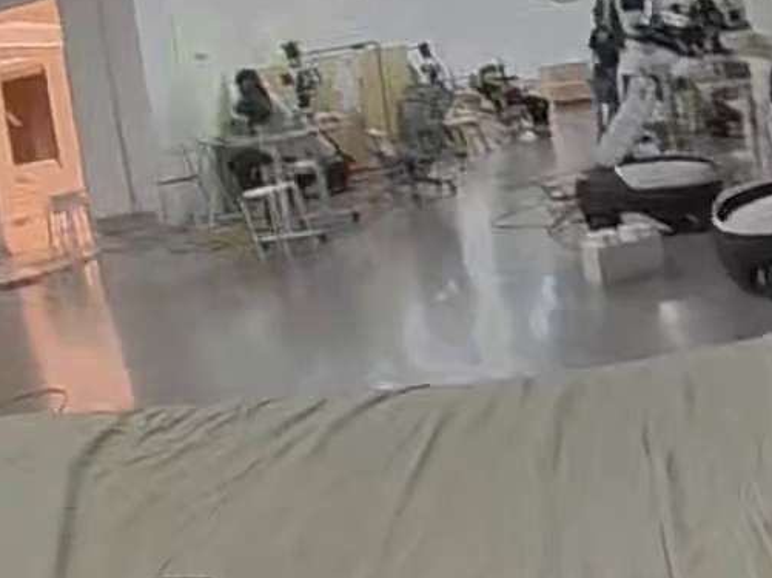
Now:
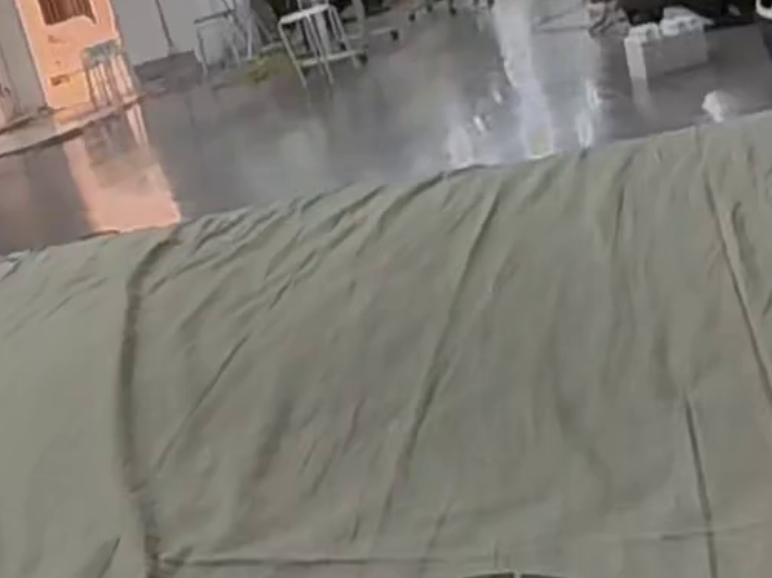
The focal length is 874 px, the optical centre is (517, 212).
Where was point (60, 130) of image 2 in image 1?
[16, 274]
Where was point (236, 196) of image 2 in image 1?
[186, 378]
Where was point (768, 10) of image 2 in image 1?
[723, 222]
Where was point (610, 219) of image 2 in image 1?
[547, 458]
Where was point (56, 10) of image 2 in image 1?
[25, 150]
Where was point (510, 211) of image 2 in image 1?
[451, 440]
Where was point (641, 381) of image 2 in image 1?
out of view
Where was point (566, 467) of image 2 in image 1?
out of view
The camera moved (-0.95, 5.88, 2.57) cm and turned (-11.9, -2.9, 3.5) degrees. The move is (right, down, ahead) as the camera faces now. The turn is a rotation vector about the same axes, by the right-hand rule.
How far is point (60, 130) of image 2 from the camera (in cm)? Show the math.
Same point in image 1: (16, 274)
Lens distortion: too large to triangulate
Depth by eye ≈ 616.0 cm
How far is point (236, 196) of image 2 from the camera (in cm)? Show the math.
Same point in image 1: (186, 378)
Lens distortion: too large to triangulate
Depth by eye ≈ 350.2 cm
